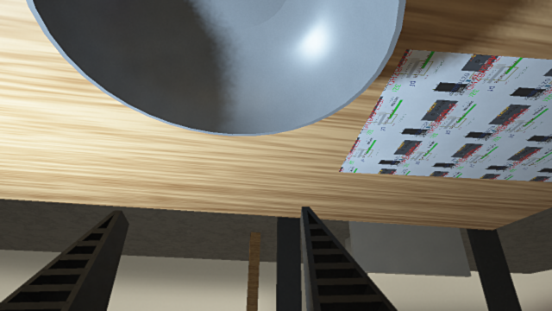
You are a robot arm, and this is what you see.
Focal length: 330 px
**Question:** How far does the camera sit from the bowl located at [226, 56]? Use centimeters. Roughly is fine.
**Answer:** 24

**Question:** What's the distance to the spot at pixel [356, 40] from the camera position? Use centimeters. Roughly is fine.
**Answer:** 20

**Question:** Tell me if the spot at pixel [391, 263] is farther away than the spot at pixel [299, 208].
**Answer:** yes

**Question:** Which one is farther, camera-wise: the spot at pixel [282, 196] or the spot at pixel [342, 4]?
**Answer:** spot at pixel [282, 196]

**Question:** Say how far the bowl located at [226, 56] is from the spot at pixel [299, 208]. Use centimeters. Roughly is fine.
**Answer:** 36

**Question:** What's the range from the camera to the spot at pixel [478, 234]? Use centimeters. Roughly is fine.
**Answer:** 177

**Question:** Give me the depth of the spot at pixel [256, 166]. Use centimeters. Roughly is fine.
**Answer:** 42

